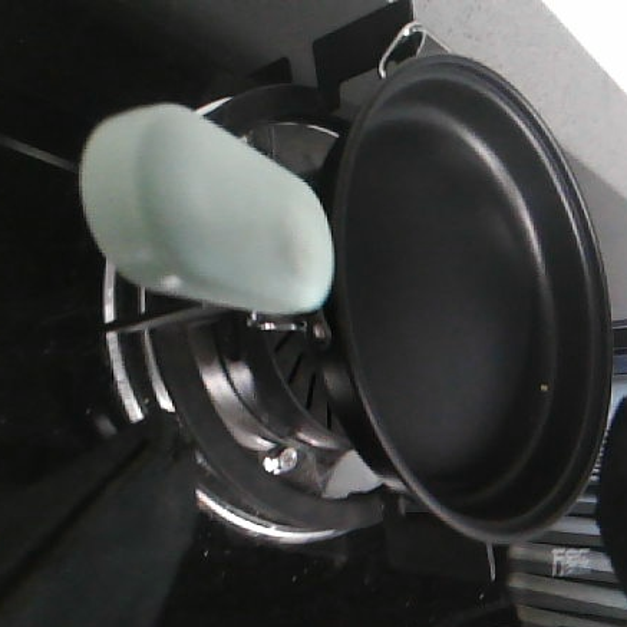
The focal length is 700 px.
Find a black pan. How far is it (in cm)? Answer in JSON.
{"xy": [469, 372], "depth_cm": 26.9}
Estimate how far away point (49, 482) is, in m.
0.080
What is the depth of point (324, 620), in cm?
27.8
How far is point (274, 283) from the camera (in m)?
0.138
